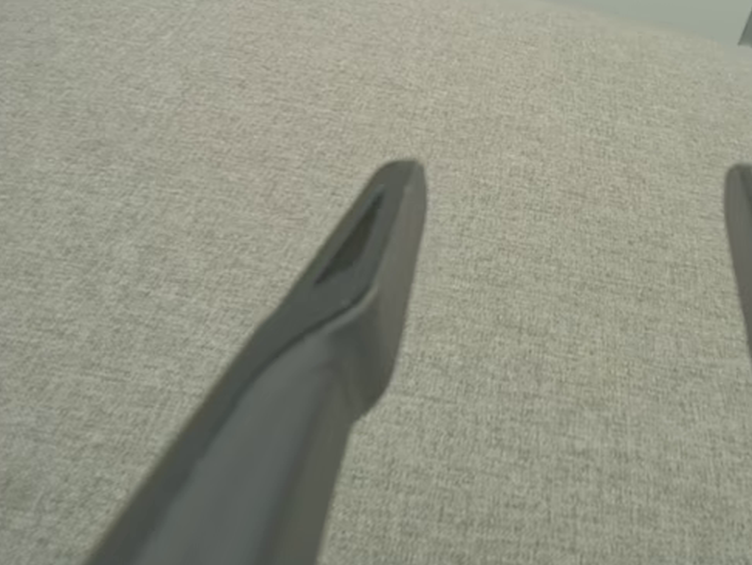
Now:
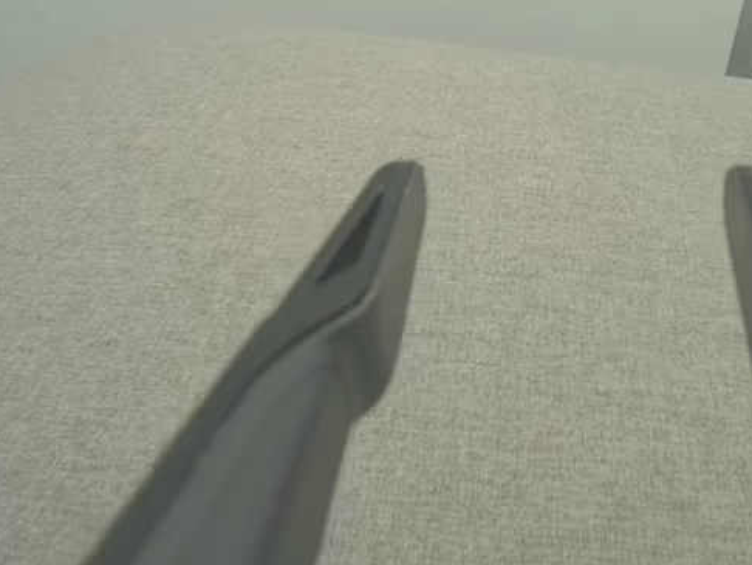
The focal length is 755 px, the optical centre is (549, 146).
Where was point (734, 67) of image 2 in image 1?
[750, 33]
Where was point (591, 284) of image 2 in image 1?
[578, 300]
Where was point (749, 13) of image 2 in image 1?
out of view
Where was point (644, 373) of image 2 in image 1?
[632, 428]
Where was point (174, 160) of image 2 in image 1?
[91, 88]
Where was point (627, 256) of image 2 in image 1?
[624, 267]
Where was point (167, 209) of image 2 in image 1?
[71, 152]
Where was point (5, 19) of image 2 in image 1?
out of view
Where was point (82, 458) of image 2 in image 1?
out of view
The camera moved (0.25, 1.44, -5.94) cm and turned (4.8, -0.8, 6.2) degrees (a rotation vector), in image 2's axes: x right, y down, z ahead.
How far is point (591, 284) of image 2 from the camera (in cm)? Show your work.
In image 1: (578, 300)
Lens distortion: small
Corrected for the turn = (578, 300) rotated by (-4.8, 0.8, -6.2) degrees = (610, 362)
Disparity in y = 362 - 284 = 78 px
Pixels from centre = 362 - 146 = 216 px
Depth = (focal length · move down - pixels from centre · move ahead) / disparity = (755 · 1.44 - 216 · (-5.94)) / 78 = (1087.2 - (-1283.04)) / 78 = 2370.24 / 78 = 30.4 cm
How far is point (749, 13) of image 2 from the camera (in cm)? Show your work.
In image 1: out of view, so can't triangulate
Estimated depth ≈ 79.8 cm
